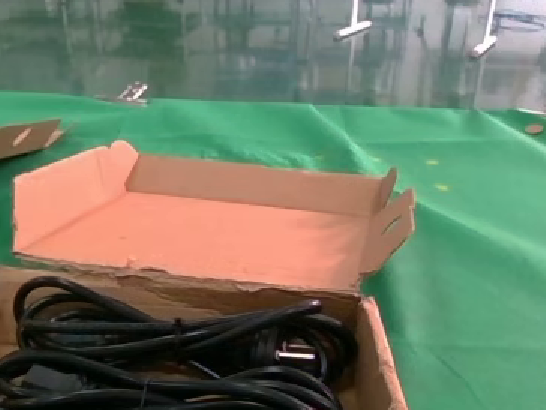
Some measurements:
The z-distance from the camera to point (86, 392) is 28.5 cm.
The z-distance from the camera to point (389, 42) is 339.2 cm.
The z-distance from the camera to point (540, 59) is 319.1 cm.
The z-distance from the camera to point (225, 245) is 44.7 cm.
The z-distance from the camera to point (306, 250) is 44.1 cm.
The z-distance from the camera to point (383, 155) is 59.8 cm.
